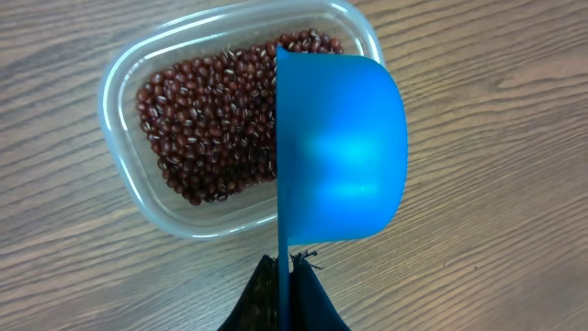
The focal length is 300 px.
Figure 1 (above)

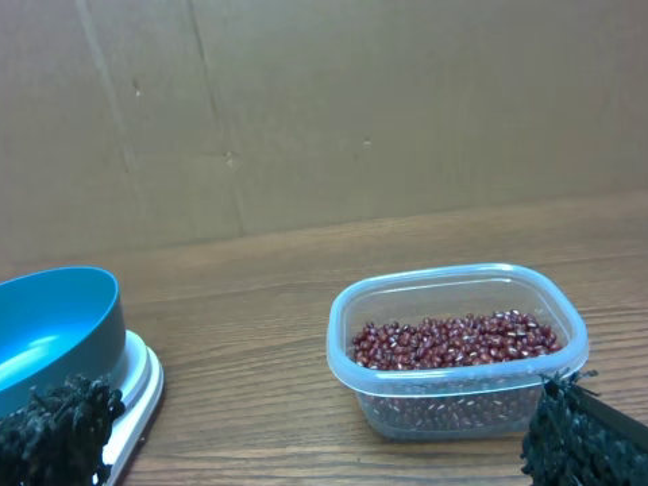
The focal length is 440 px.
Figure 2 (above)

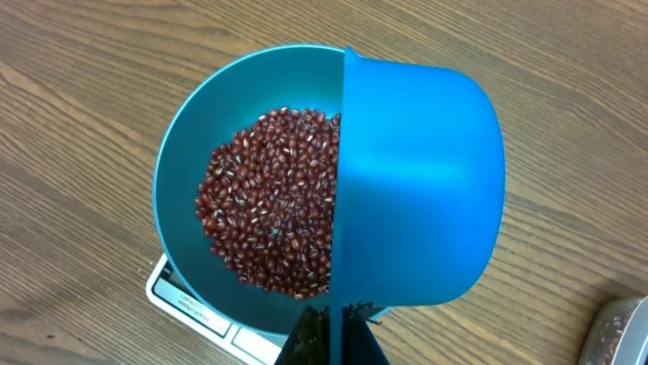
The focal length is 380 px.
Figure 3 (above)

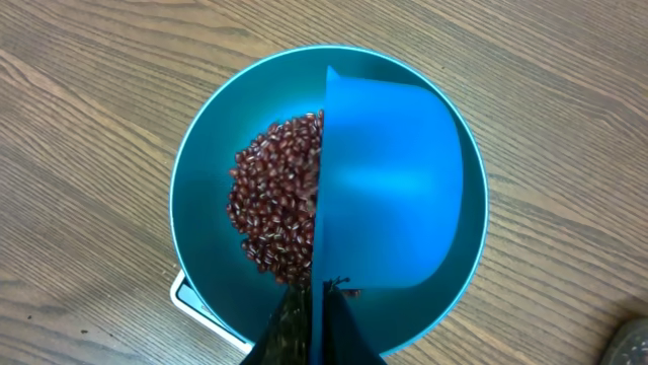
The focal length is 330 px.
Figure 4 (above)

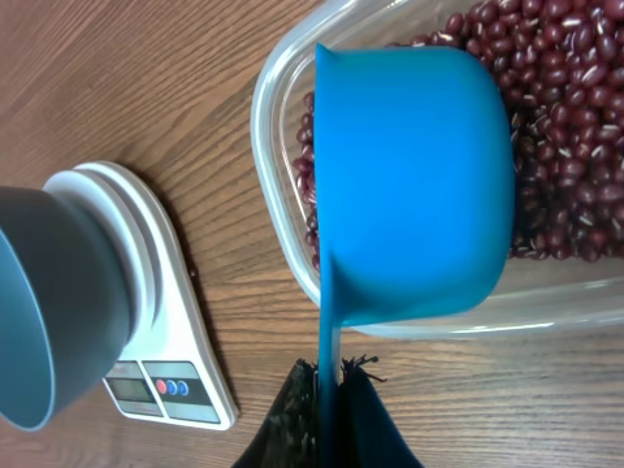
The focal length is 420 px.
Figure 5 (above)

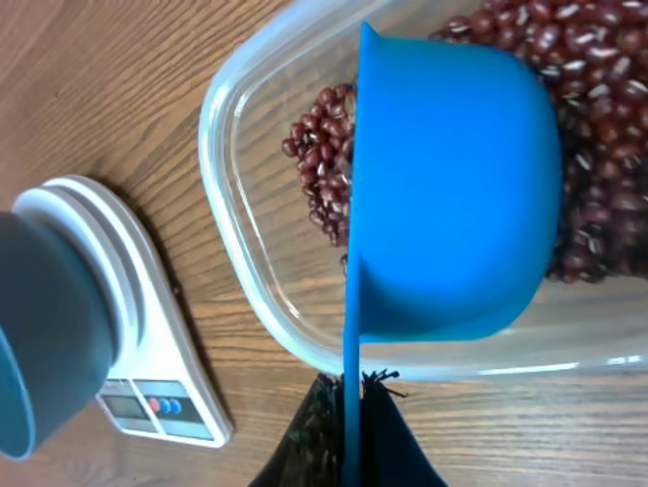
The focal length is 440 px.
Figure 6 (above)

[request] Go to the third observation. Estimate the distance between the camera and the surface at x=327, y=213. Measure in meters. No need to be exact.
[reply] 0.26 m
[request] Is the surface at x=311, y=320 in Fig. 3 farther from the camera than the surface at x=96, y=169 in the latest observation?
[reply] no
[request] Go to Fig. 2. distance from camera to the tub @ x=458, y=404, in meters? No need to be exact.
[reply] 0.26 m
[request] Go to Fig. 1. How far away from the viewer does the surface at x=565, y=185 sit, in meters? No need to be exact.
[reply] 0.34 m
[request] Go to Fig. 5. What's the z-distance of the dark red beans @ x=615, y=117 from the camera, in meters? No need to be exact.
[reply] 0.12 m
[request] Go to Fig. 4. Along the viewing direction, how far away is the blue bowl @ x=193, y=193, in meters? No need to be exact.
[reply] 0.18 m
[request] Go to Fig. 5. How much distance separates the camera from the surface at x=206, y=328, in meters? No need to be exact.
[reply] 0.33 m
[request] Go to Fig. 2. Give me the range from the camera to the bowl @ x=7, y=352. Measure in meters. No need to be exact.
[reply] 0.37 m
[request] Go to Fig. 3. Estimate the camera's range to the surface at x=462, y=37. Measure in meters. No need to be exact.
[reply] 0.33 m
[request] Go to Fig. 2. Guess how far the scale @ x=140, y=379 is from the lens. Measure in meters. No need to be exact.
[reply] 0.34 m
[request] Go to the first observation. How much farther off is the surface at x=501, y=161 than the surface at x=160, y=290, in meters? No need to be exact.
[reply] 0.07 m
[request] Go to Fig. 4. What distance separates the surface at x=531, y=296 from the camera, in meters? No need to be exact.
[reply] 0.26 m
